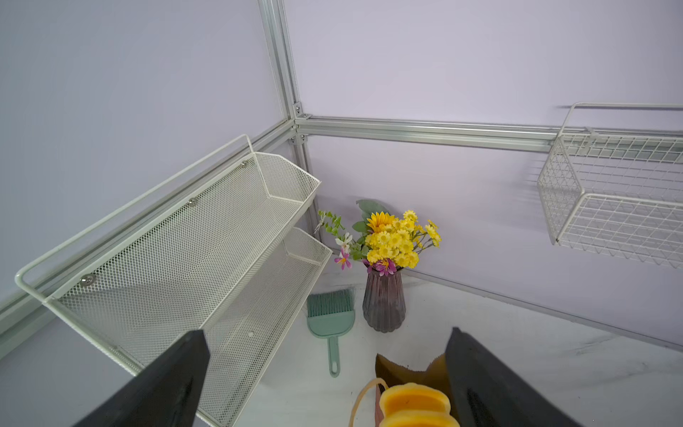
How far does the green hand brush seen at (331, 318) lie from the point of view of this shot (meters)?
0.606
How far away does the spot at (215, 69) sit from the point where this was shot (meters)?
0.398
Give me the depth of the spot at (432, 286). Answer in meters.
0.648
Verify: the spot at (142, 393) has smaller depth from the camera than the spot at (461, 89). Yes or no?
Yes.
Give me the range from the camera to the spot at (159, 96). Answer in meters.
0.331
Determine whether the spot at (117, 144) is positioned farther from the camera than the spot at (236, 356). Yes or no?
No.
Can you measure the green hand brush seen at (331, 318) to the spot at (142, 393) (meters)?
0.583
